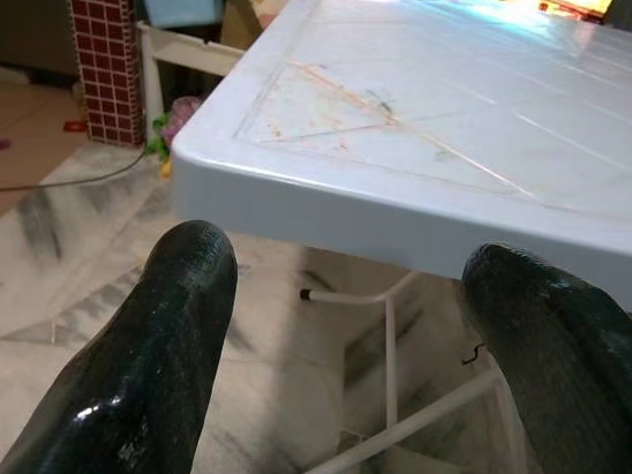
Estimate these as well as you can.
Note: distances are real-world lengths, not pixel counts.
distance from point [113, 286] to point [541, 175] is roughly 99.9 cm
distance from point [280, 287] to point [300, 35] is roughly 77.4 cm
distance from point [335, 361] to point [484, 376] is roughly 39.3 cm
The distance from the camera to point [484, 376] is 68.0 cm.
